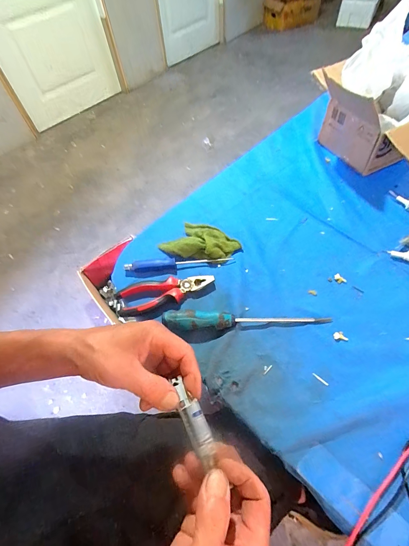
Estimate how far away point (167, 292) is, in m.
0.454
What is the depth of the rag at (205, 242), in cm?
51.0
